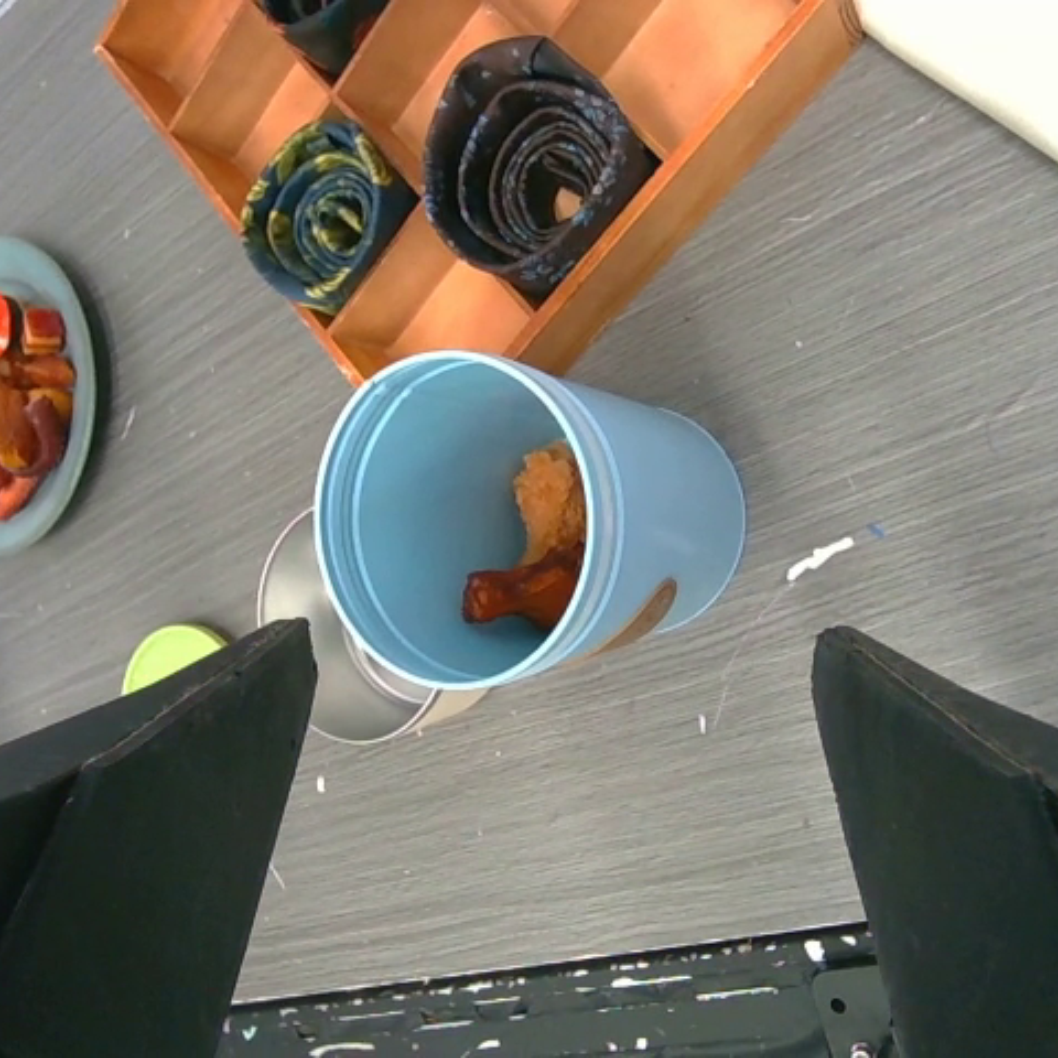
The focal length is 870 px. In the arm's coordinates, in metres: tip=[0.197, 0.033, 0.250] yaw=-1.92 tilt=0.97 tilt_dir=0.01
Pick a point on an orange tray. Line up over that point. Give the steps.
Orange tray: pixel (708, 78)
Where the gripper would land: (826, 584)
Gap right in the picture ≈ -0.048 m
Gap up in the picture ≈ 0.223 m
Picture right, in the arm's axes = (cos(yaw), sin(yaw)) = (cos(-1.92), sin(-1.92)) = (-0.342, -0.940)
Picture up, in the arm's axes = (-sin(yaw), cos(yaw)) = (0.940, -0.342)
Move = gap right × picture right + gap up × picture up = -0.048 × (-0.342, -0.940) + 0.223 × (0.940, -0.342) = (0.226, -0.031) m
Goal = tip + move = (0.197, 0.033) + (0.226, -0.031) = (0.423, 0.002) m
Distance to move = √(0.226² + (-0.031)²) = 0.228 m
Already lined up (within 0.02 m)? 0.228 ≥ 0.02, so no
